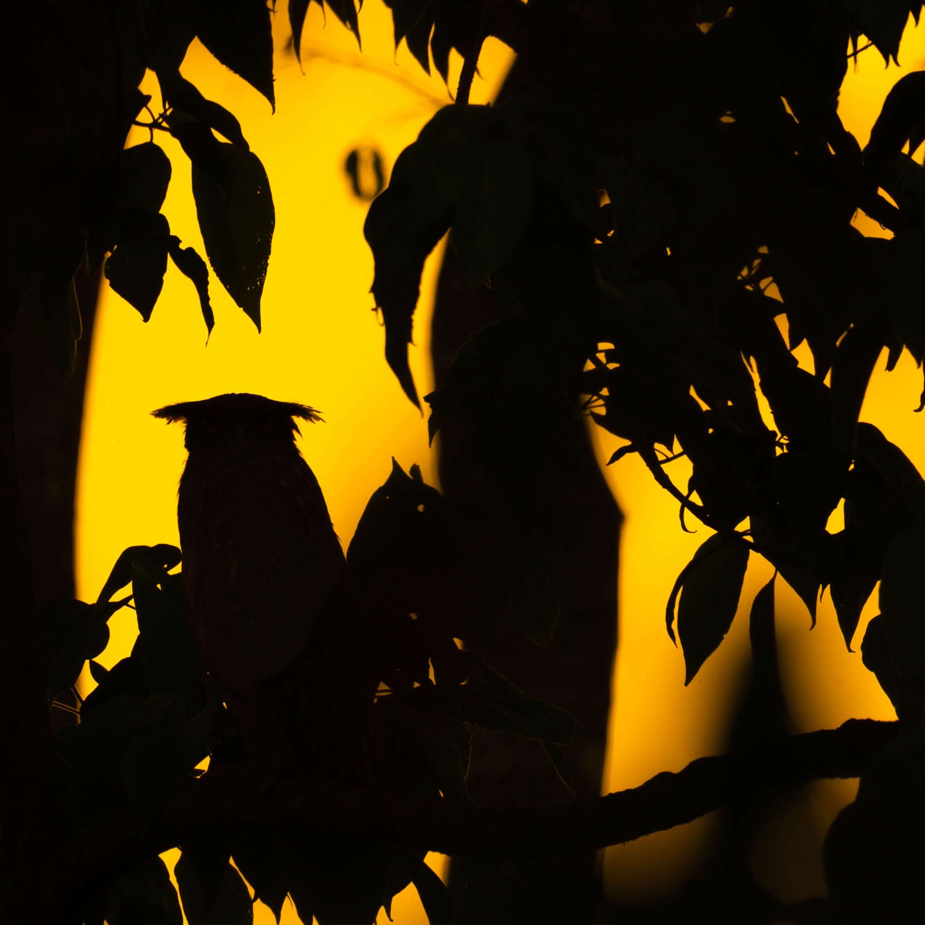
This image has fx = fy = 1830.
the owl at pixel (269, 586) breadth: 0.17 metres
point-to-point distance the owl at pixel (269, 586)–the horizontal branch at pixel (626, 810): 0.50 metres
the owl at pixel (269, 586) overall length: 0.41 metres
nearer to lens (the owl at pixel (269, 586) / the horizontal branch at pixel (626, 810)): the horizontal branch
